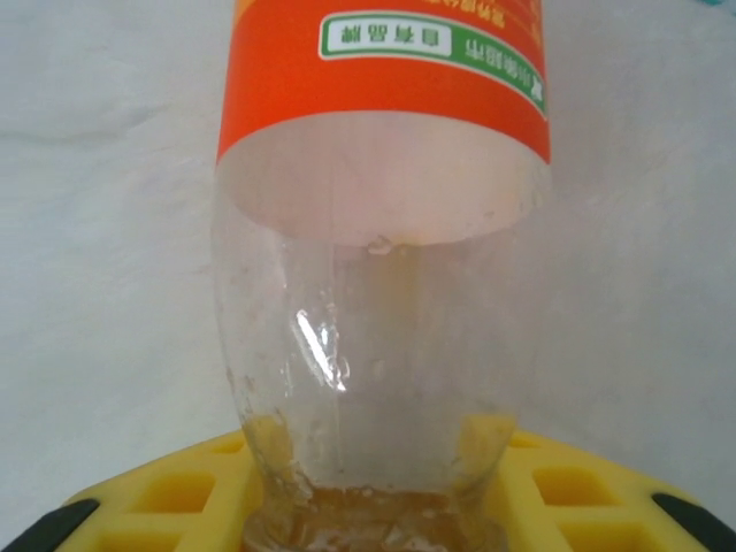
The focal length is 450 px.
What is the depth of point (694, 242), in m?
0.117
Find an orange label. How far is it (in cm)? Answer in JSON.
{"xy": [464, 60], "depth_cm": 7.3}
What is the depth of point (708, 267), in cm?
11.5
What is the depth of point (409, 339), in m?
0.067
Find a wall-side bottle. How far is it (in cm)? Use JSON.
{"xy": [384, 155], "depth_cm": 7.0}
